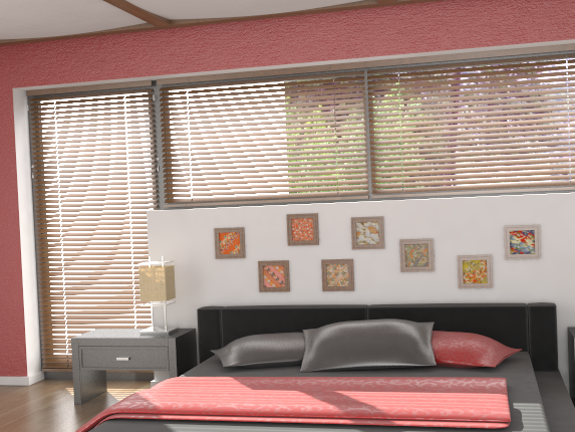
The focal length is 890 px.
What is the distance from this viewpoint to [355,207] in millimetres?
5574

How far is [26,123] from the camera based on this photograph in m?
6.34

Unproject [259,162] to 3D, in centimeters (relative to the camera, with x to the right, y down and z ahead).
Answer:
(-19, -36, 605)

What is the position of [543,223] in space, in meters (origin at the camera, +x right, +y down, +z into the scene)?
(1.50, 0.05, 5.34)

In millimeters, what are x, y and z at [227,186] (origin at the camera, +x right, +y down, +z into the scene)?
(-411, -201, 6049)

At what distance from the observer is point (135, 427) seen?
12.1 ft

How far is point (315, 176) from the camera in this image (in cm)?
596

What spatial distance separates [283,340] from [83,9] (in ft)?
7.13

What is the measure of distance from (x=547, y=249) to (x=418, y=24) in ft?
5.14

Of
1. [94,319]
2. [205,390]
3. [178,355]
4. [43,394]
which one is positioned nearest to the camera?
[205,390]

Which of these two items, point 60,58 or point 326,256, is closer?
point 326,256

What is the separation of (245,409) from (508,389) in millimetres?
1280

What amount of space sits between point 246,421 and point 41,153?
3361mm

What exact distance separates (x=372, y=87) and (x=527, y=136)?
3.31 feet

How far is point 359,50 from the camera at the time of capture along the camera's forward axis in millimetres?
5642

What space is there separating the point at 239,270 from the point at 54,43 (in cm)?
205

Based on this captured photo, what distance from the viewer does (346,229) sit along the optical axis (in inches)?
220

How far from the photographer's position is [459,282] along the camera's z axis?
5443 millimetres

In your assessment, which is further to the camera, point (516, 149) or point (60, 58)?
point (60, 58)

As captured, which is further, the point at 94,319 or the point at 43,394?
the point at 94,319

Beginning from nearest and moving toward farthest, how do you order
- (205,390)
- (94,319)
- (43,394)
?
(205,390)
(43,394)
(94,319)

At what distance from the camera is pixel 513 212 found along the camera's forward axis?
17.6 feet

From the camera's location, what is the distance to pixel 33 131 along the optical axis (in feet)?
20.9
